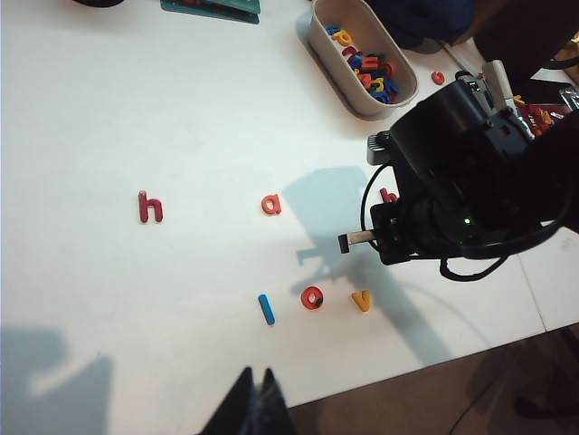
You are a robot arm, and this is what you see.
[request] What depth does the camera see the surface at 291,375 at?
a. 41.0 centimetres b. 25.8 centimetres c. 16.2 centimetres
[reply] a
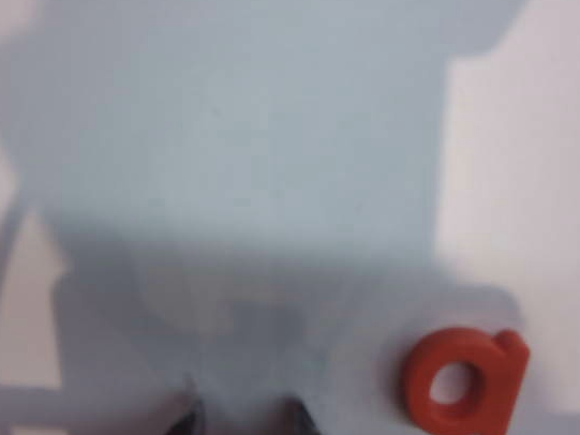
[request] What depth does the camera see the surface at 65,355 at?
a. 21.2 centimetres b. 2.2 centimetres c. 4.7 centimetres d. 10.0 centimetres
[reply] d
